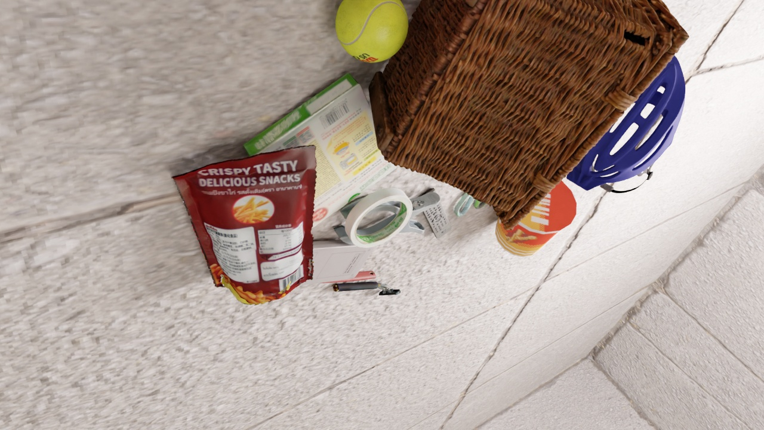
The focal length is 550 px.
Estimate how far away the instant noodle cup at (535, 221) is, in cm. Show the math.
Edge pixels: (501, 246), (575, 199)
Actual span across the view ≈ 15.7 cm
Span in the image = √((575 − 501)² + (246 − 199)²) = 88 px
Depth = focal length × actual span ÷ span in the image = 550 × 15.7 ÷ 88 = 98.1 cm
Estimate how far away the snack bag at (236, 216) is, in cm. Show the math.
Edge pixels: (257, 154), (256, 305)
Actual span across the view ≈ 16.3 cm
Span in the image = √((257 − 256)² + (305 − 154)²) = 151 px
Depth = focal length × actual span ÷ span in the image = 550 × 16.3 ÷ 151 = 59.4 cm
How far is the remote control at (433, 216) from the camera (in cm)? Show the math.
Edge pixels: (421, 194), (447, 231)
Actual span across the view ≈ 7.3 cm
Span in the image = √((447 − 421)² + (231 − 194)²) = 45 px
Depth = focal length × actual span ÷ span in the image = 550 × 7.3 ÷ 45 = 89.2 cm
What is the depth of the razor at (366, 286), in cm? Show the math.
Edge pixels: (333, 284), (399, 290)
Actual span across the view ≈ 11.0 cm
Span in the image = √((399 − 333)² + (290 − 284)²) = 66 px
Depth = focal length × actual span ÷ span in the image = 550 × 11.0 ÷ 66 = 91.7 cm
